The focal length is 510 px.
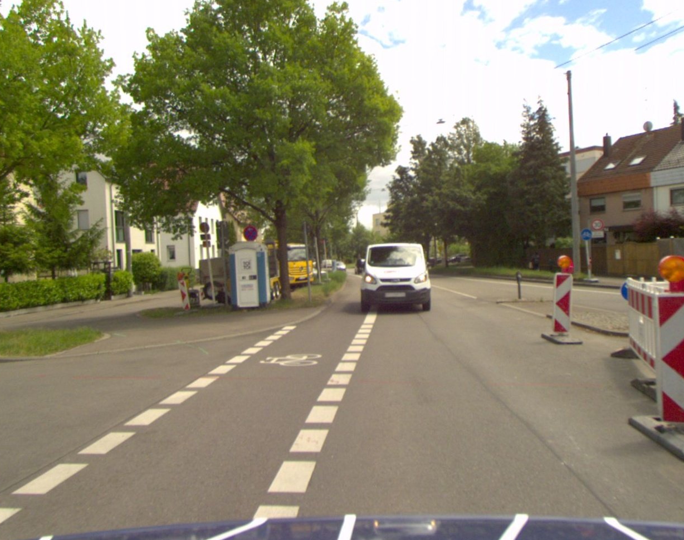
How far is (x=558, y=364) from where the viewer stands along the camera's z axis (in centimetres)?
790

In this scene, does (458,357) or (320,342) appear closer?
(458,357)

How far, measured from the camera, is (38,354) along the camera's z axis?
33.3ft

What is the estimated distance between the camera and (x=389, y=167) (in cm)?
1819

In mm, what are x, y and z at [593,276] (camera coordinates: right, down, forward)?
(15311, 408, 30501)

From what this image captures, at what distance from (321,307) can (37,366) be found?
8993 mm

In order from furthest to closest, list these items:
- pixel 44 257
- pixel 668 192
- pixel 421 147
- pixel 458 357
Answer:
pixel 421 147 → pixel 668 192 → pixel 44 257 → pixel 458 357

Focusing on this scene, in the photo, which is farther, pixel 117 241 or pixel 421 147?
pixel 421 147

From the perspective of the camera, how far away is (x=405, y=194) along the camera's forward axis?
216 feet

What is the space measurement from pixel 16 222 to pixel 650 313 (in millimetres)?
24185

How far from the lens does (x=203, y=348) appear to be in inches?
394

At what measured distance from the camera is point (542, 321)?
12.9 metres

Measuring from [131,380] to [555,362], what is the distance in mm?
6526

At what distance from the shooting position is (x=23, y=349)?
10.6m

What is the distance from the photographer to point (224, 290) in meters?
18.9

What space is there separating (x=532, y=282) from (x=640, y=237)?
25.6 ft

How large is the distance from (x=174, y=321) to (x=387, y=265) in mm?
7110

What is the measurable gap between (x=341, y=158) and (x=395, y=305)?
5.70 meters

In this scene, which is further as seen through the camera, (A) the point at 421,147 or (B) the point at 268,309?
(A) the point at 421,147

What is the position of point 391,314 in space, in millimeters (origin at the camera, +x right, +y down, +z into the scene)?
(1562, 1378, 15888)

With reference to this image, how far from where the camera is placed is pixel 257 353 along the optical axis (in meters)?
9.13

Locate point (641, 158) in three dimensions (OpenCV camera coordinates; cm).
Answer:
(2255, -837, 3751)

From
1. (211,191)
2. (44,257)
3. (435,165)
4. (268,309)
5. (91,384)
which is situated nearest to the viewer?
(91,384)
